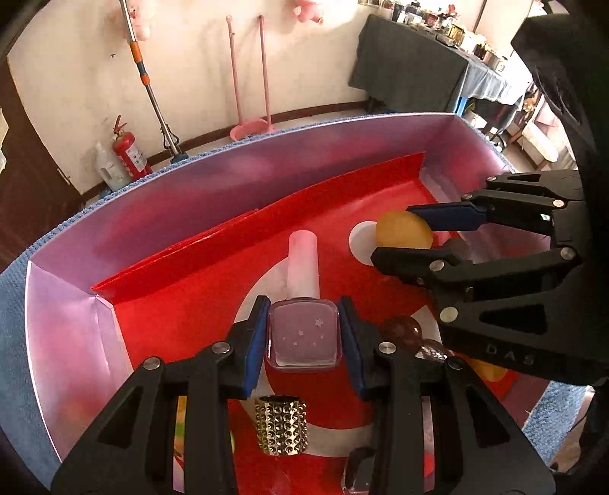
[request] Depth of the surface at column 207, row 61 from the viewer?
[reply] About 30.4 inches
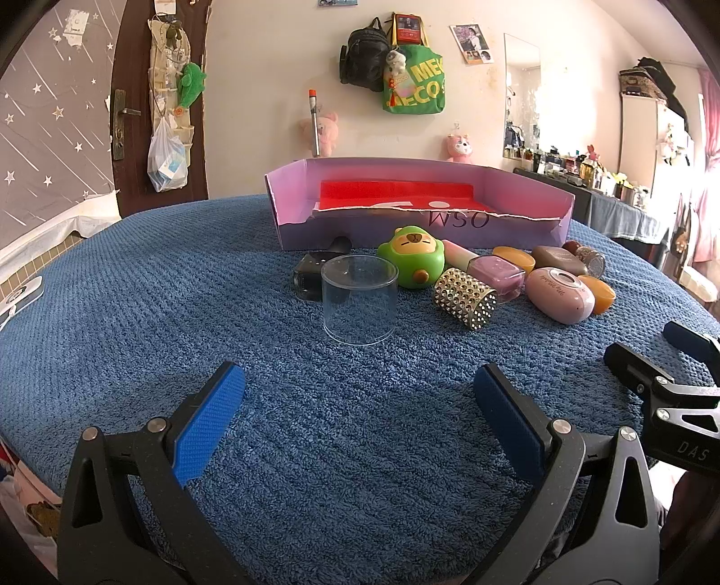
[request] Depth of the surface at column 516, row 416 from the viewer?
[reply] About 2.7 inches
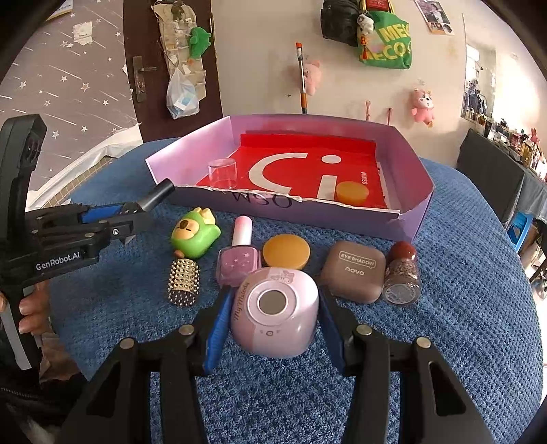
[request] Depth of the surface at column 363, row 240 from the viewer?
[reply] About 7.4 inches
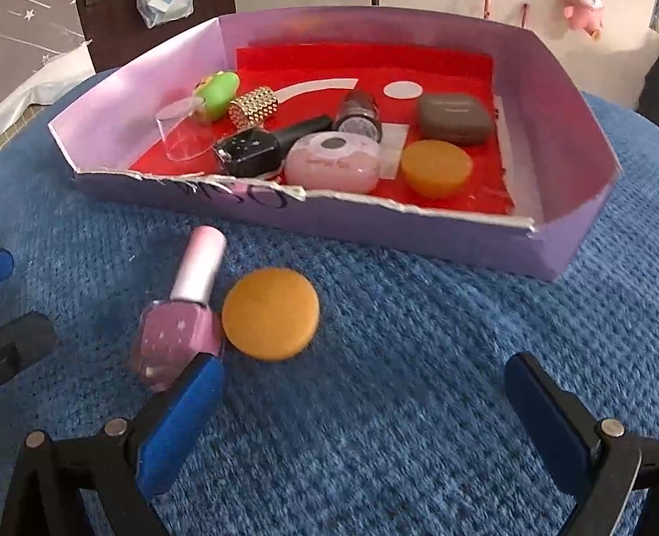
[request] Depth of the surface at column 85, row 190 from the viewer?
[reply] About 7.8 inches
